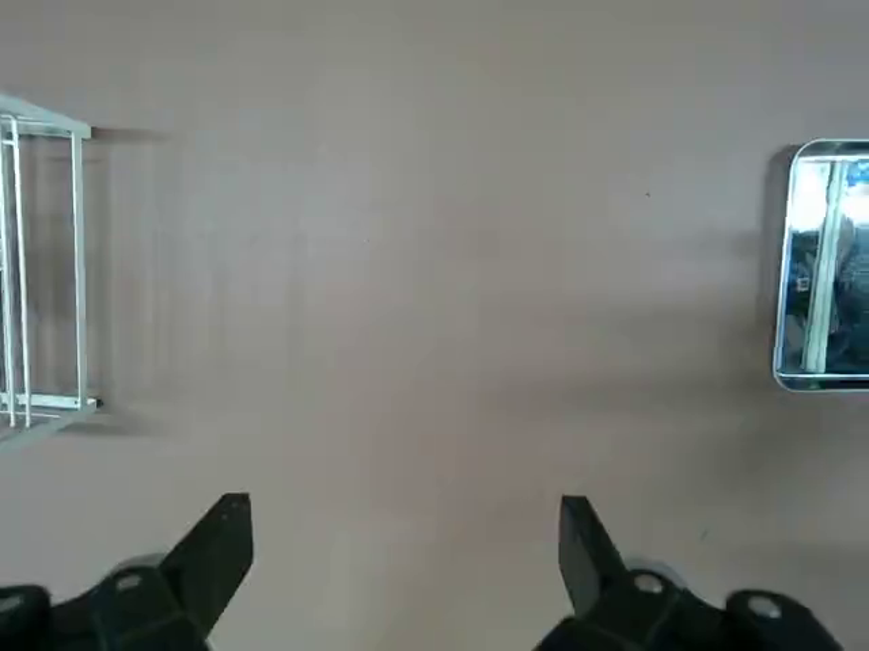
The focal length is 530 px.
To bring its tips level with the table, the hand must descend 42.7 cm.
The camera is 57.4 cm above the table.
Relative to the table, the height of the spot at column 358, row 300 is 0.0 cm.
